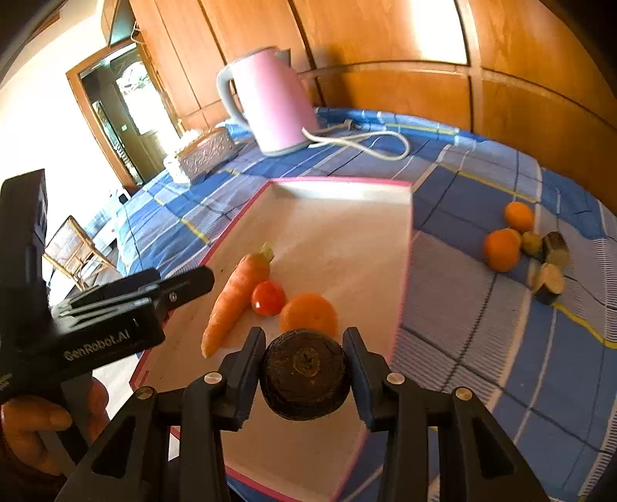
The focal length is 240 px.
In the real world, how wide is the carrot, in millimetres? 27 millimetres
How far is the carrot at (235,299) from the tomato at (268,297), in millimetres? 29 millimetres
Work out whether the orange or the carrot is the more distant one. the carrot
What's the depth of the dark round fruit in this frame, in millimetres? 92 millimetres
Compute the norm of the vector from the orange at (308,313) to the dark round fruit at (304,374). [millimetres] 65 millimetres
